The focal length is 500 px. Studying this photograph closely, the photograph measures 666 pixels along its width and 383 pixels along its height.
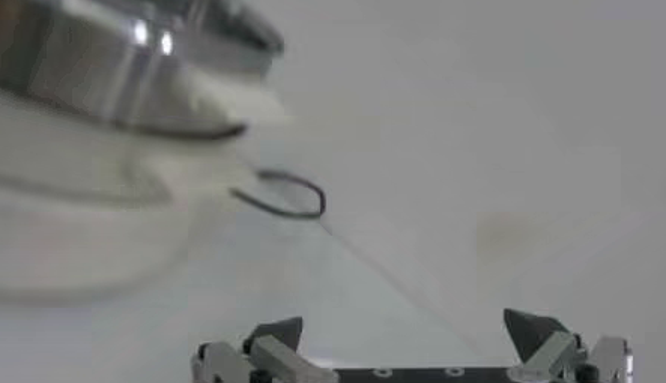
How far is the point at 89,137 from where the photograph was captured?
0.310 metres

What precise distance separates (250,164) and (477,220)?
1.080 ft

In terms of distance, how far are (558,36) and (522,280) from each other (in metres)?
0.295

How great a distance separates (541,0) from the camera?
1.818ft

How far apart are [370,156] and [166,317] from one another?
343 millimetres

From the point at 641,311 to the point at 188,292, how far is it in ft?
1.660

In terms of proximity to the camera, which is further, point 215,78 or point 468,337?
point 468,337

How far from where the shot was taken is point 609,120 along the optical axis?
1.770 ft

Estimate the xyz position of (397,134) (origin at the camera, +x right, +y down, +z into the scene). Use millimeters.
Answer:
(85, -73, 643)

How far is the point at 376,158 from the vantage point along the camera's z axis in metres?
0.659

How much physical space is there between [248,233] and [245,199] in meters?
0.072

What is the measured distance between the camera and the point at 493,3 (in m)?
0.577

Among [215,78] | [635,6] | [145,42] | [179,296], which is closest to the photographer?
[145,42]

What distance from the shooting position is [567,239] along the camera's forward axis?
0.575m

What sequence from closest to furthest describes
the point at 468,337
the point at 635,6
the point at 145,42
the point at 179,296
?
the point at 145,42 < the point at 179,296 < the point at 635,6 < the point at 468,337

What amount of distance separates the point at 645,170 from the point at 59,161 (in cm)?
56.0

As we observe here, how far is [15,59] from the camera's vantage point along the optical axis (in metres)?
0.274

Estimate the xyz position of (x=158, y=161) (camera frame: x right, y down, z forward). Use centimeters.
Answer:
(-11.1, -1.9, 33.5)

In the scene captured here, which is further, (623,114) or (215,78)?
(623,114)

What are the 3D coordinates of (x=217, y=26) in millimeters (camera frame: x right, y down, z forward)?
(-106, -154, 482)

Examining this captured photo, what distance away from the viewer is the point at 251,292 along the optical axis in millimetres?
495

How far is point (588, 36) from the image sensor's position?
53.8 cm

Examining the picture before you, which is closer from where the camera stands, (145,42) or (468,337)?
(145,42)
